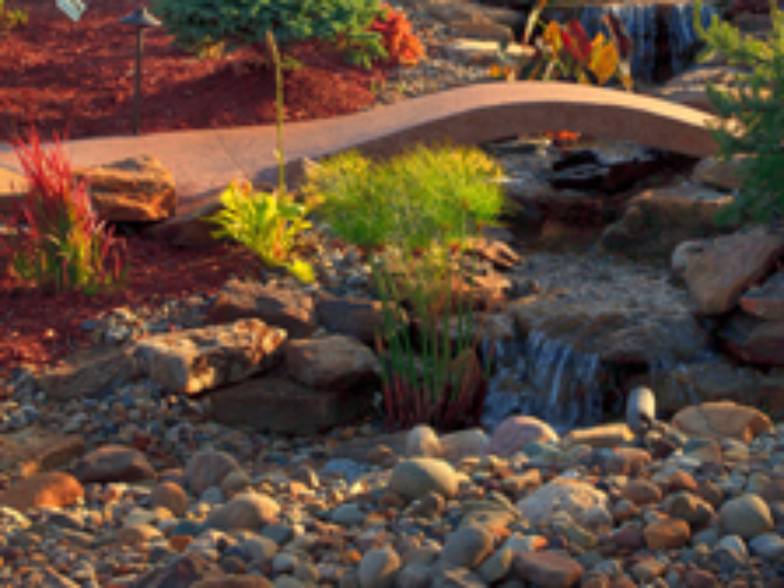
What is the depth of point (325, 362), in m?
4.598
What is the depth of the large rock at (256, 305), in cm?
482.4
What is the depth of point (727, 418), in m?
4.051
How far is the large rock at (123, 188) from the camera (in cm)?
530.1
